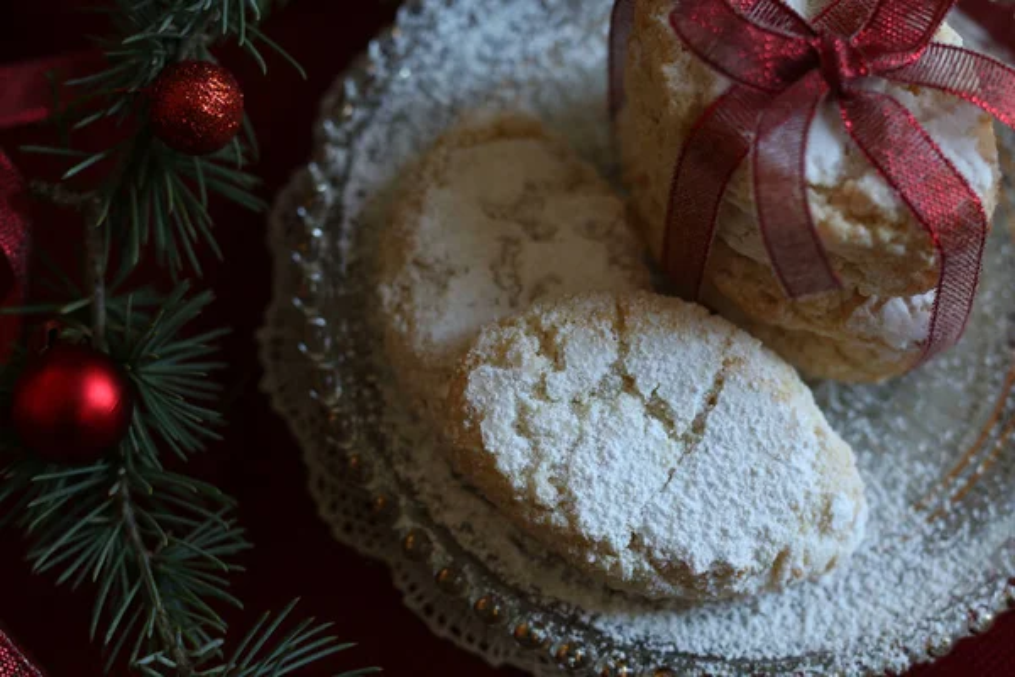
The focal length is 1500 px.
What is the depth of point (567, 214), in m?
0.281
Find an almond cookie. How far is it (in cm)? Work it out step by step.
Location: (653, 449)
Opposite edges: (457, 371), (860, 530)
Size in pixels = sqrt((860 - 457)**2 + (530 - 371)**2) = 433 px
Actual size ~ 7.4 cm
Distance from the camera = focal length * actual size / size in pixels = 1500 * 7.4 / 433 = 25.6 cm
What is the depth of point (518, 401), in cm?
25.6
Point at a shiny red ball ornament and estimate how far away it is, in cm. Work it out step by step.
Location: (71, 405)
Opposite edges: (19, 437), (124, 374)
Size in pixels = sqrt((124 - 19)**2 + (437 - 374)**2) = 122 px
Actual size ~ 2.0 cm
Distance from the camera = focal length * actual size / size in pixels = 1500 * 2.0 / 122 = 24.6 cm
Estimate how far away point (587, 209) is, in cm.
28.1
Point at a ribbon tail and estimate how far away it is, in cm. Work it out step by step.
Location: (927, 203)
Opposite edges: (873, 92), (965, 329)
Size in pixels = sqrt((965 - 873)**2 + (329 - 92)**2) = 254 px
Actual size ~ 4.1 cm
Distance from the camera = focal length * actual size / size in pixels = 1500 * 4.1 / 254 = 24.2 cm
